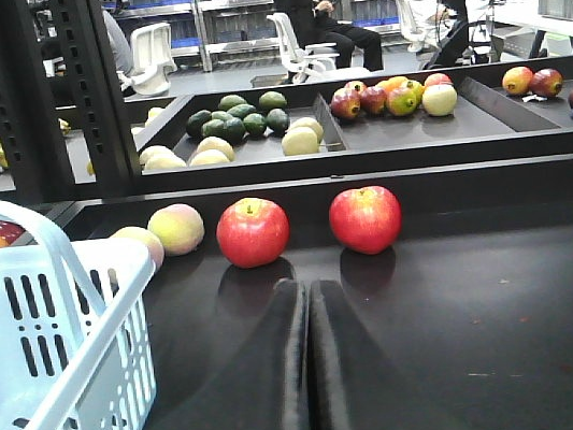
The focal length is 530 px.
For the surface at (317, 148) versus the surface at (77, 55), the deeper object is the surface at (317, 148).
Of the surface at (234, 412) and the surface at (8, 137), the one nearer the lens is the surface at (234, 412).
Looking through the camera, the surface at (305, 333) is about 3.9 inches away.
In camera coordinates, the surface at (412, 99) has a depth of 51.9 inches.
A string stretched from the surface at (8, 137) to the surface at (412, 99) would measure 35.5 inches.
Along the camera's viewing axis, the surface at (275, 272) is 28.0 inches out.
